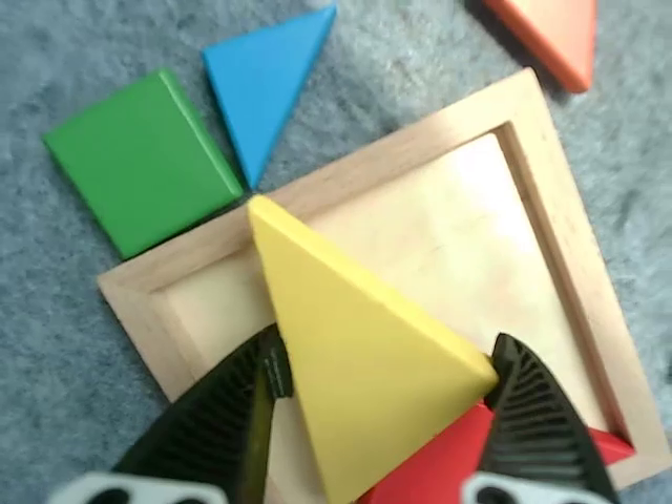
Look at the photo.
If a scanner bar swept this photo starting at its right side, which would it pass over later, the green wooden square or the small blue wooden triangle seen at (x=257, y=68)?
the green wooden square
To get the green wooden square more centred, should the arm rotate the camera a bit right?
no
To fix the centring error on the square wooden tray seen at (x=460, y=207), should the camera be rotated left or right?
right
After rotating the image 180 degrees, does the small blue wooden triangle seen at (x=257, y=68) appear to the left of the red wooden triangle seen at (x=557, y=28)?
no
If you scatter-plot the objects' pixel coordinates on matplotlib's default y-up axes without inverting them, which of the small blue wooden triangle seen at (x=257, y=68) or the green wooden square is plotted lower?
the small blue wooden triangle
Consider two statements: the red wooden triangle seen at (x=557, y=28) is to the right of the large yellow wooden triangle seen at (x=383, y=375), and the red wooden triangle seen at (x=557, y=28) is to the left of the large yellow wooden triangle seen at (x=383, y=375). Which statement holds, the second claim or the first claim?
the first claim
